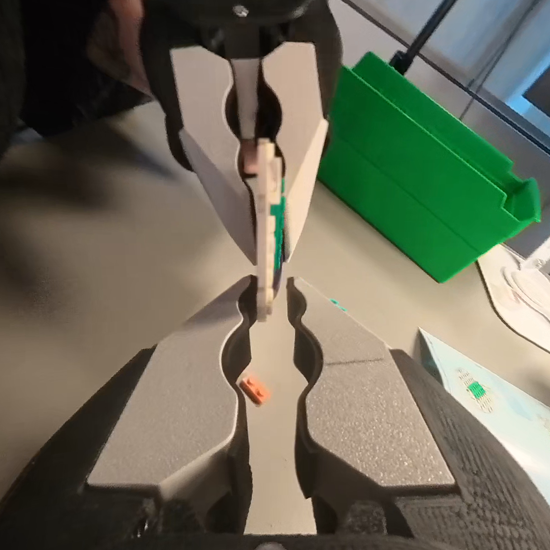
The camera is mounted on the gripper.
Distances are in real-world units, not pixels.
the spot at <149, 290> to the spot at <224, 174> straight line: 3.5 inches
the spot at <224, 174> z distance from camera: 6.0 inches
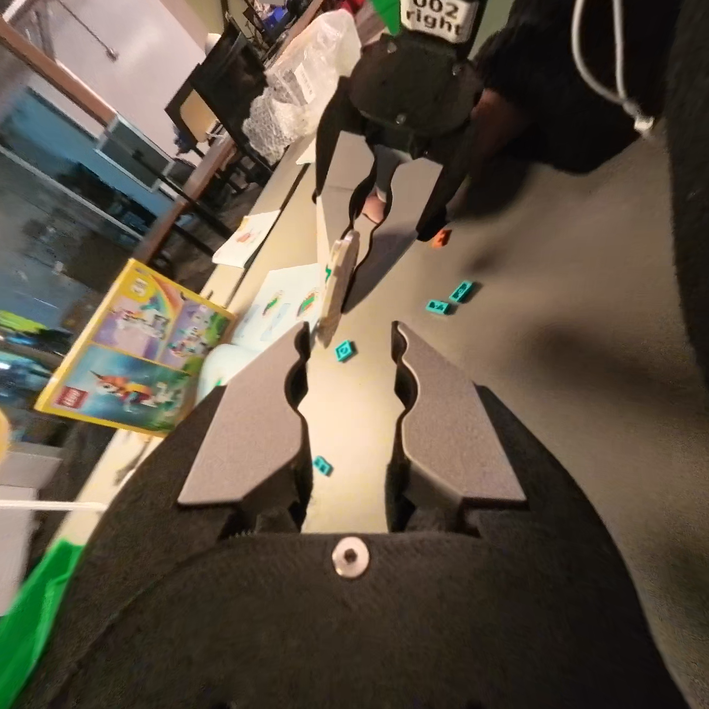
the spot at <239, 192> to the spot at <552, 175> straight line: 187.4 inches
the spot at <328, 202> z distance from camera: 6.9 inches
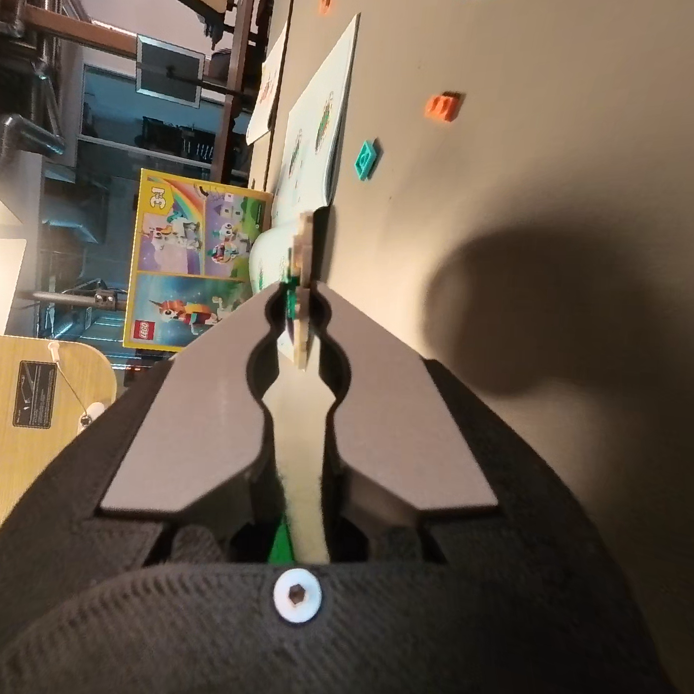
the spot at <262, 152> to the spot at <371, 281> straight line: 17.3 inches
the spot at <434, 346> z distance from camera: 6.1 inches
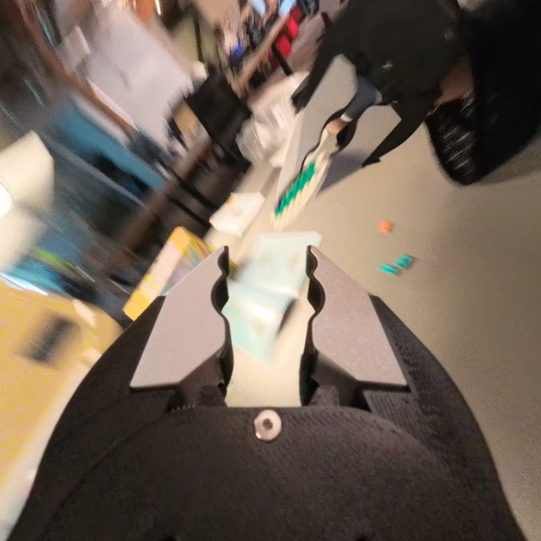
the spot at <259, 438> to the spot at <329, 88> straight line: 8.1 inches
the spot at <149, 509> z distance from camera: 1.5 inches
